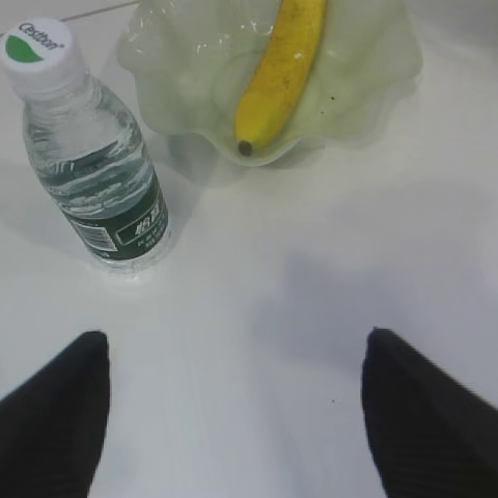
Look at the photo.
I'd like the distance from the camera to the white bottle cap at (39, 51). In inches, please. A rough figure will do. around 8 inches
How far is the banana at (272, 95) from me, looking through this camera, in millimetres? around 368 millimetres
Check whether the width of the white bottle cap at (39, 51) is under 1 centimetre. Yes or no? no
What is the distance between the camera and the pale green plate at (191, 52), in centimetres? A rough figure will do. around 43 centimetres
